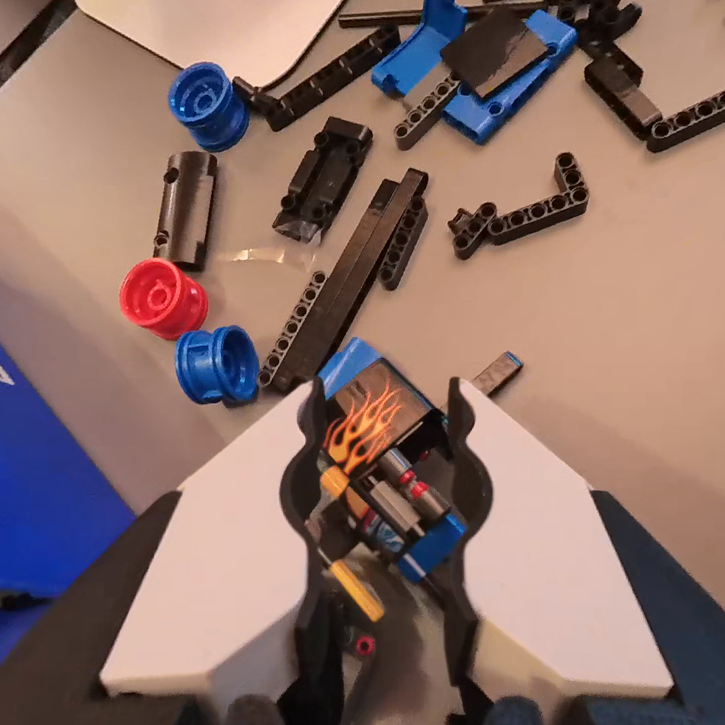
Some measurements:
quick check: point (102, 382) or point (202, 495) closer to cam? Answer: point (202, 495)
Find the distance between point (613, 78) and the camera. Answer in cm. Round it. Number only. Answer: 21
60 centimetres: is point (196, 16) farther than that from the camera? Answer: no
What's the z-distance of point (348, 400) from the camera, in cm? Round it. Number only. Answer: 15
Can you estimate how far point (196, 16) is from point (202, 495), in cm? Round it. Number only. Answer: 29
Could you estimate how far point (57, 125) is from the camera, in cm? Round it. Number only. Answer: 31
Can you tell if point (692, 315) is more than 40 centimetres away from the camera? Answer: no
Find the distance between point (613, 78) and point (57, 125). Answer in cm. Round it. Number only. Answer: 28
